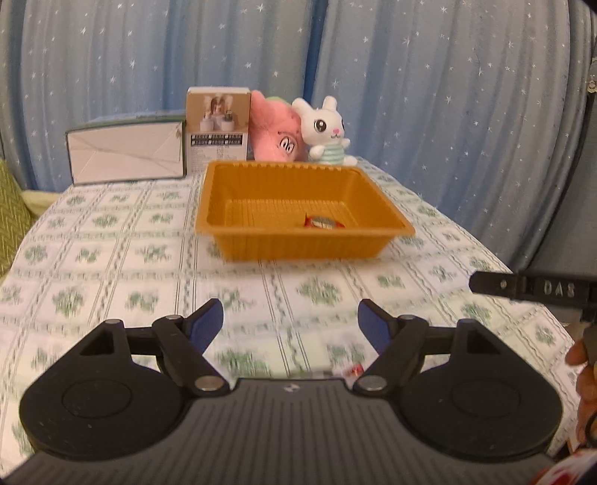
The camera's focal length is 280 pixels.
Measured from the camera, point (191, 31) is 0.65 metres away.
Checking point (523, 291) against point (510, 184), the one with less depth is point (523, 291).
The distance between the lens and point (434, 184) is 0.91 metres.
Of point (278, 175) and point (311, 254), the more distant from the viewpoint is point (278, 175).
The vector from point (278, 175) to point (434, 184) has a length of 0.71 metres.
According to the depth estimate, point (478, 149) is 0.86 metres from the camera.
